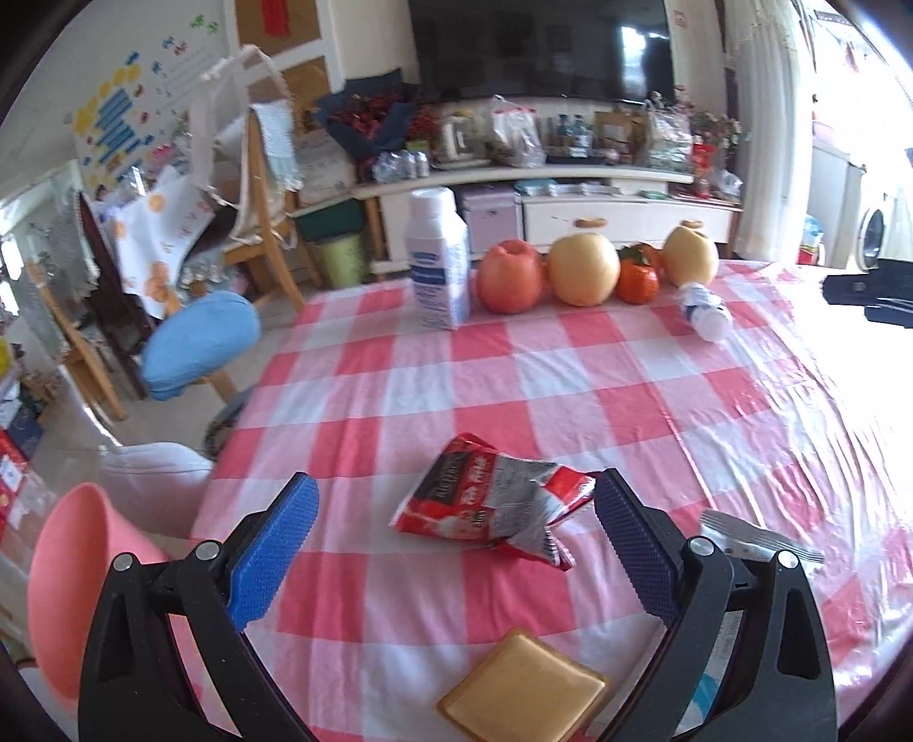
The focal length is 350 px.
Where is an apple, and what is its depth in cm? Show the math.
Pixel: (508, 274)
Endpoints: (475, 276), (544, 276)
Size in pixels = 544 - 475 = 69 px
True size ~ 6.9 cm
Depth = focal length * true size / size in pixels = 350 * 6.9 / 69 = 35.0 cm
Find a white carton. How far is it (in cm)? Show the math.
Pixel: (437, 266)
Endpoints: (409, 261), (469, 256)
Size in pixels = sqrt((469 - 409)**2 + (261 - 256)**2) = 60 px
True size ~ 5.7 cm
Depth = focal length * true size / size in pixels = 350 * 5.7 / 60 = 33.2 cm
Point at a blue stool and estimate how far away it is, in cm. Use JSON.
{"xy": [200, 343], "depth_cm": 50.6}
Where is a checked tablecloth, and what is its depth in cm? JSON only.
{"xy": [571, 388], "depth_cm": 26.8}
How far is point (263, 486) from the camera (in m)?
0.227
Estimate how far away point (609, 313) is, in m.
0.341
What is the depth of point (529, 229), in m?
1.288
